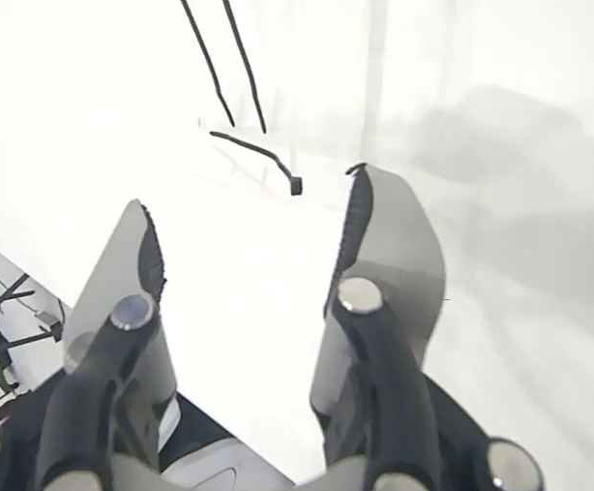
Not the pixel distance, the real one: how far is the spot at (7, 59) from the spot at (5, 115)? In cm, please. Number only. 6.9
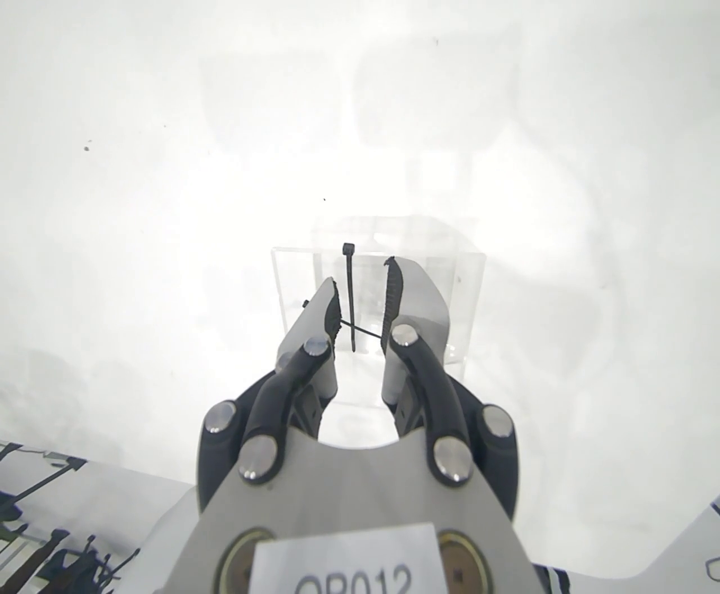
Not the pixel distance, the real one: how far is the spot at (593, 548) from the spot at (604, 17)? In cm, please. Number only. 37.4
